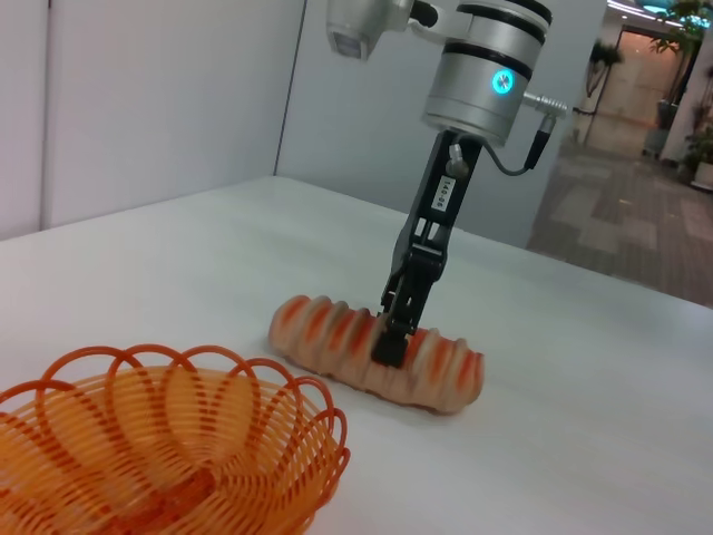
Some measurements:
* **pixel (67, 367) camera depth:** 386 mm.
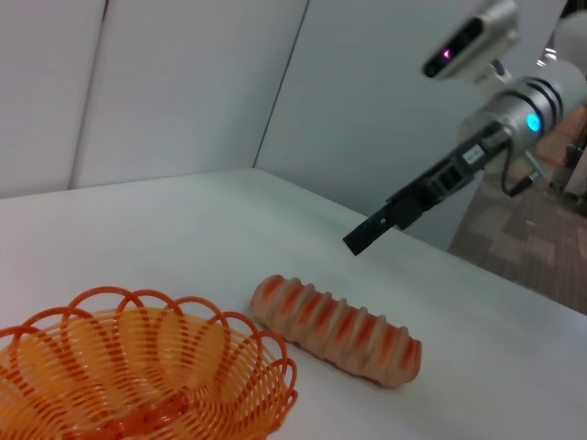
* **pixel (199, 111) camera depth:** 733 mm.
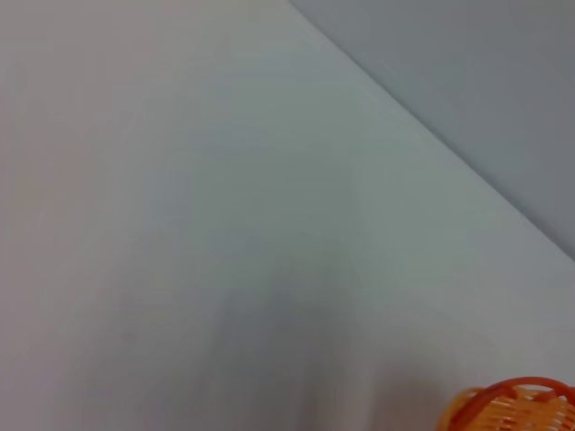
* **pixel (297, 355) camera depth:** 215 mm.
